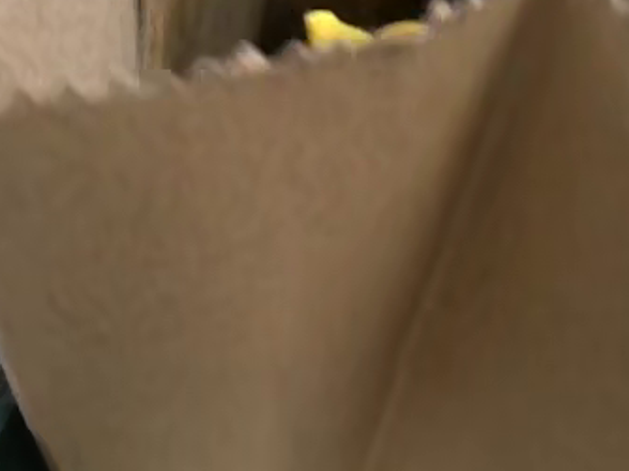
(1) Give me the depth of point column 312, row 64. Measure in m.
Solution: 0.047 m.
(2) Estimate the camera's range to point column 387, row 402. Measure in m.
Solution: 0.071 m.
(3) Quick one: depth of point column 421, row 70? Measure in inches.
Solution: 2.0 in.
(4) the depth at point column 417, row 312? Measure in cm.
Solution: 6.5 cm.
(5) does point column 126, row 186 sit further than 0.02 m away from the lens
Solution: Yes.
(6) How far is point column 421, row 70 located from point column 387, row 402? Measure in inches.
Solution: 1.3 in.
